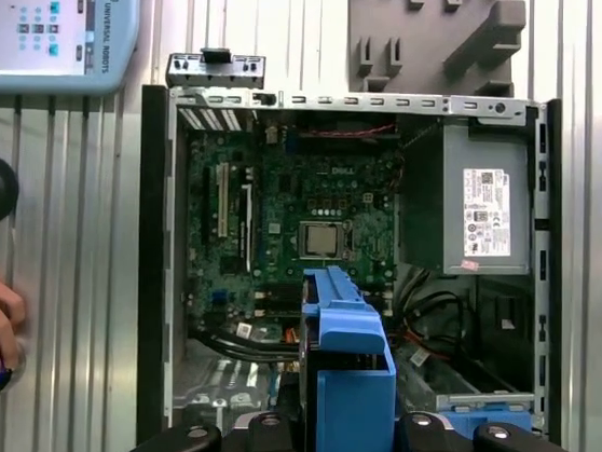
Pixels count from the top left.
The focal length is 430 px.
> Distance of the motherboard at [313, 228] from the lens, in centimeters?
Somewhere near 50.1cm.
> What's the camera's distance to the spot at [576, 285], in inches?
Around 21.2in.
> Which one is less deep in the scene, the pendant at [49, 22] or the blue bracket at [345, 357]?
The blue bracket is the nearer one.
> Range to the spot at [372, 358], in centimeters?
I'd estimate 11.7cm.
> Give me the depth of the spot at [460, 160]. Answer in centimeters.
The depth is 37.3cm.
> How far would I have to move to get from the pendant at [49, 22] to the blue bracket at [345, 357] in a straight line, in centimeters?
Estimated: 54.5cm.
